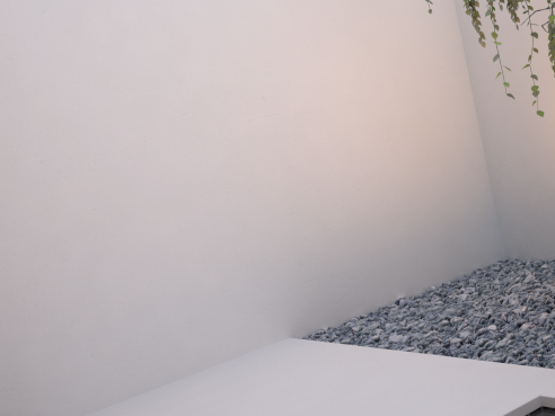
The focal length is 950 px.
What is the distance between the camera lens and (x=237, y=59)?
16.6 feet

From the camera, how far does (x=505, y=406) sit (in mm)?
3167

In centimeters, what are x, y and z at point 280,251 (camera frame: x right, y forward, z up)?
(3, 513, -22)

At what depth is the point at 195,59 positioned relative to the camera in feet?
16.3

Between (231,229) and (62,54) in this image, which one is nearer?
(62,54)

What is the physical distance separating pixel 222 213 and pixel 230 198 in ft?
0.26

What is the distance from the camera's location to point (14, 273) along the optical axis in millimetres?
4591

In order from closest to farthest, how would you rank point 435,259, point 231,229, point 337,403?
point 337,403 → point 231,229 → point 435,259

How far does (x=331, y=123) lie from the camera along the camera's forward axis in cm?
528

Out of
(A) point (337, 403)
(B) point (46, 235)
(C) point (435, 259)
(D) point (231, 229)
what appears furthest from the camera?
(C) point (435, 259)

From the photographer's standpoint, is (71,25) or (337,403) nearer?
(337,403)

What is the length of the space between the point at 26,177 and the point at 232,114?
0.95 meters

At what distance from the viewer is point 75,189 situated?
4.70 meters

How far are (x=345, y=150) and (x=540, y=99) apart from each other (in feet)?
3.61

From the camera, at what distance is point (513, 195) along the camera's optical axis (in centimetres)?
560

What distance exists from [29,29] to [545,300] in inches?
102

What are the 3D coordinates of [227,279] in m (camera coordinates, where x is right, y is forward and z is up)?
(-0.21, 5.00, -0.35)

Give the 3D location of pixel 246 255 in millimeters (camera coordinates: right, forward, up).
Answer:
(-130, 5052, -234)

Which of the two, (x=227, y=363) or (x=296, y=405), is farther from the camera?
(x=227, y=363)

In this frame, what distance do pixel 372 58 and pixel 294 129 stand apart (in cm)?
62

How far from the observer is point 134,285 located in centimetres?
481

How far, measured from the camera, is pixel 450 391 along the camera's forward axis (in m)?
3.50

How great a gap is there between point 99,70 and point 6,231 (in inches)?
31.2
